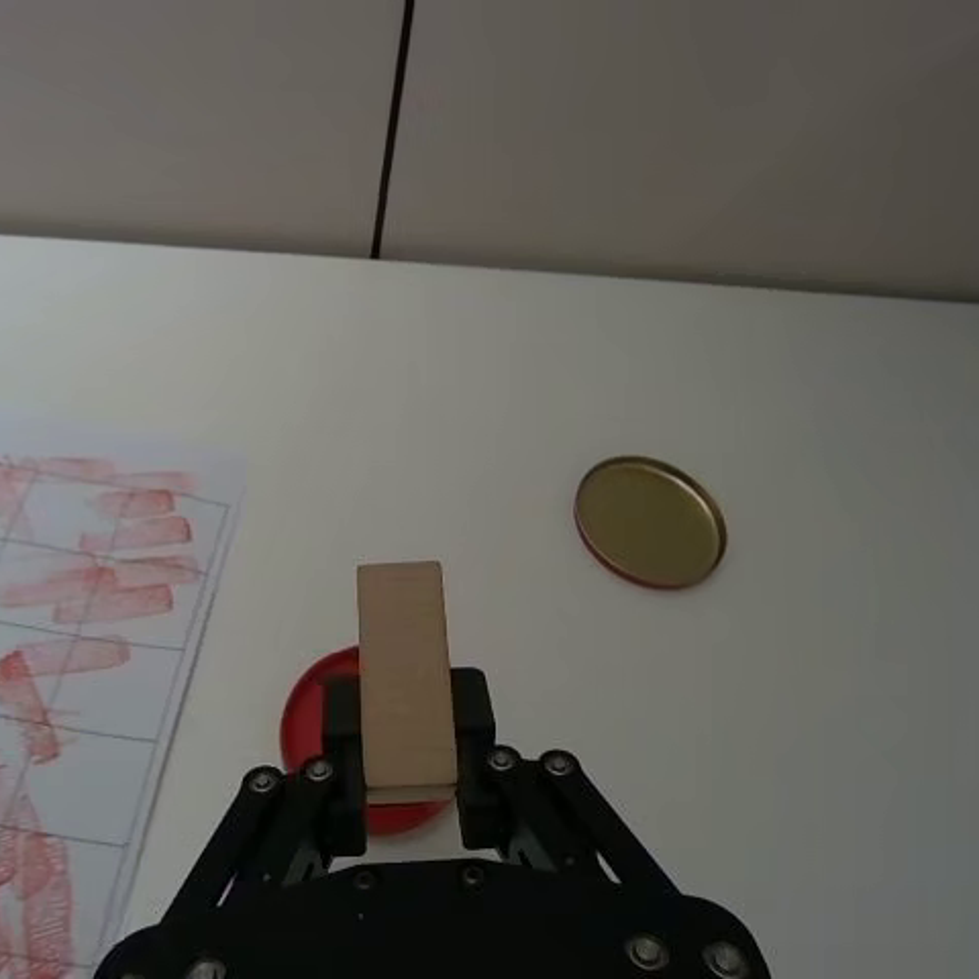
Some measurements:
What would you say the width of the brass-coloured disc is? 7 centimetres
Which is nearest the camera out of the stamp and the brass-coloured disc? the stamp
